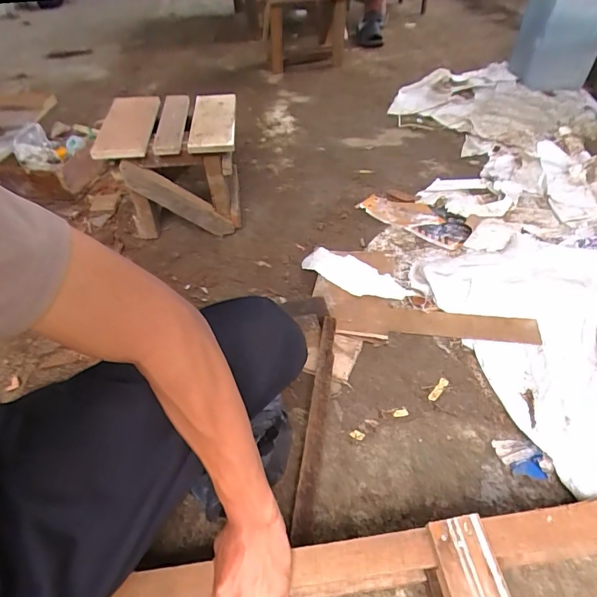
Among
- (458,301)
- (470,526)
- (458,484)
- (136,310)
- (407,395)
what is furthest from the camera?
(458,301)

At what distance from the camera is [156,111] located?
1.04m

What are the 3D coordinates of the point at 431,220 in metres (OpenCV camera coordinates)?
(0.365, -0.215, 1.139)

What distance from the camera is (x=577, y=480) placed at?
1.999ft

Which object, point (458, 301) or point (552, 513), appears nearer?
point (552, 513)

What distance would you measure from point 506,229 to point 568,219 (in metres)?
0.17

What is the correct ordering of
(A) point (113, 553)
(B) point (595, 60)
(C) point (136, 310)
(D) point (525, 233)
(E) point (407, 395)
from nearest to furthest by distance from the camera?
(C) point (136, 310) < (A) point (113, 553) < (E) point (407, 395) < (D) point (525, 233) < (B) point (595, 60)

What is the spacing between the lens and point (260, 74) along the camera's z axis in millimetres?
1703

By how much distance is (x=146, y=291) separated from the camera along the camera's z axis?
321 mm

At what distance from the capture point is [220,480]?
41.2 centimetres

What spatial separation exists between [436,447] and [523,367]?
24.0 centimetres

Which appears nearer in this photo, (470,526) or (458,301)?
(470,526)

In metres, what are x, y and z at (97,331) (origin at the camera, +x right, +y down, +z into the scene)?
(-0.149, 0.024, 0.306)

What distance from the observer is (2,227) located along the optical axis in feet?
0.82

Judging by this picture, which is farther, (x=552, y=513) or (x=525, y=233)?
(x=525, y=233)

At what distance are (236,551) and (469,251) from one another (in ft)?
2.77

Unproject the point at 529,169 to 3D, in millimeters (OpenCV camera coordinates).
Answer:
(698, -391, 1250)

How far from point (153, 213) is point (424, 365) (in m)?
0.74

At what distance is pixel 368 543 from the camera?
473mm

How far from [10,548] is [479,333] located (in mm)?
778

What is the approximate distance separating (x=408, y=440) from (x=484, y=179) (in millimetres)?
894

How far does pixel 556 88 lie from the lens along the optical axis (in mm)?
1842

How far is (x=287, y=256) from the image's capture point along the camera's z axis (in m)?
1.08
